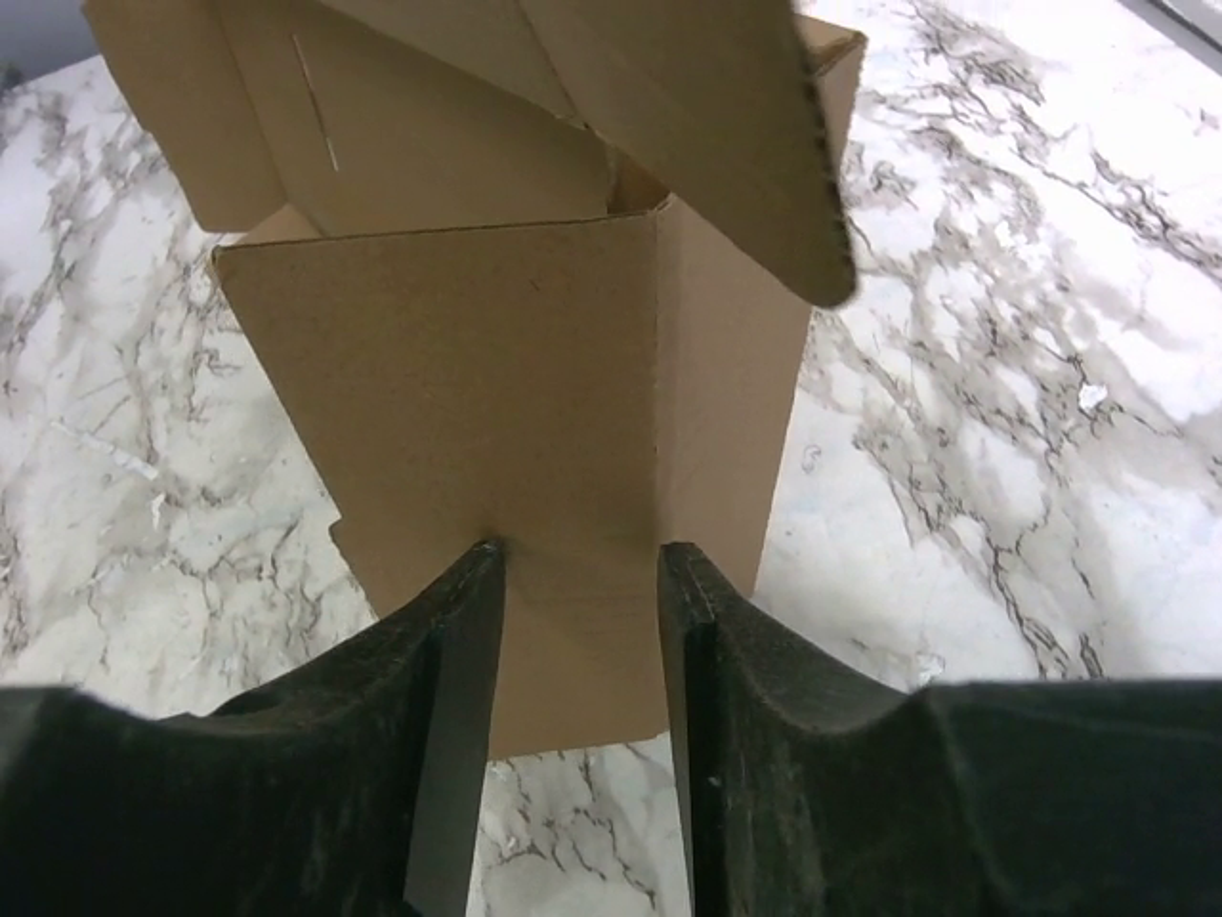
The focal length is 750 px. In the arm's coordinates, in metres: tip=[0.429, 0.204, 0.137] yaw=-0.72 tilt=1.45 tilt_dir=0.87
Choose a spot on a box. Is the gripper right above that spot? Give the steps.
Box: at (524, 344)
Spot straight below the gripper: (595, 583)
Gap right in the picture ≈ 0.002 m
Gap up in the picture ≈ 0.013 m
Picture right, in the arm's axes = (cos(yaw), sin(yaw)) = (cos(-0.72), sin(-0.72)) = (0.752, -0.659)
Picture up, in the arm's axes = (-sin(yaw), cos(yaw)) = (0.659, 0.752)
Move = gap right × picture right + gap up × picture up = 0.002 × (0.752, -0.659) + 0.013 × (0.659, 0.752) = (0.010, 0.008) m
New position = tip + move = (0.429, 0.204) + (0.010, 0.008) = (0.439, 0.212) m
Length of the move = √(0.010² + 0.008²) = 0.013 m
Lined up (within 0.02 m)? 0.013 < 0.02, so yes
